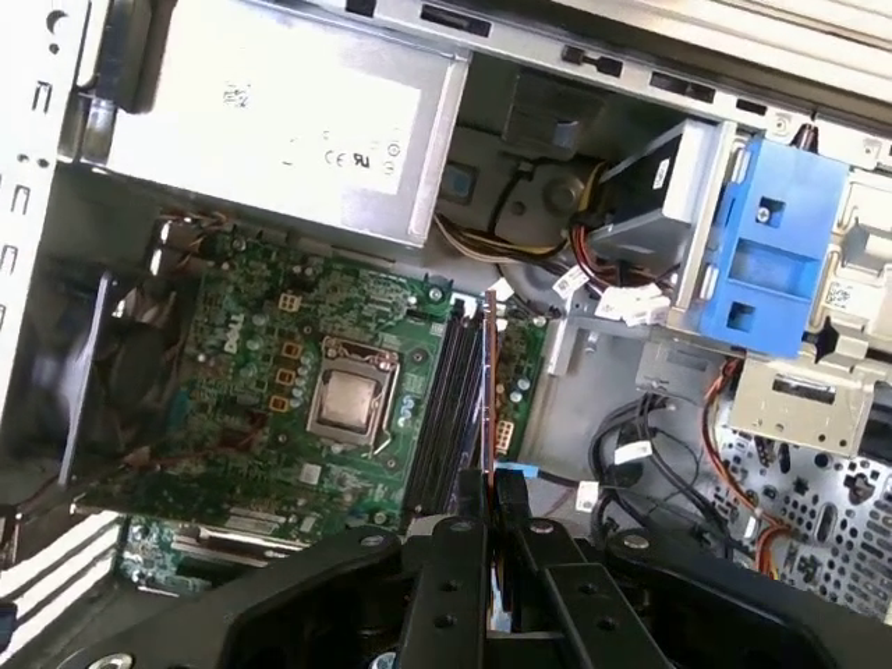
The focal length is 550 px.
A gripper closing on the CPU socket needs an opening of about 2.0 in.
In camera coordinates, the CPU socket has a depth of 14.4 in.
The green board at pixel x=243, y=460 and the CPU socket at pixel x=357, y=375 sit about 3.9 in from each other.
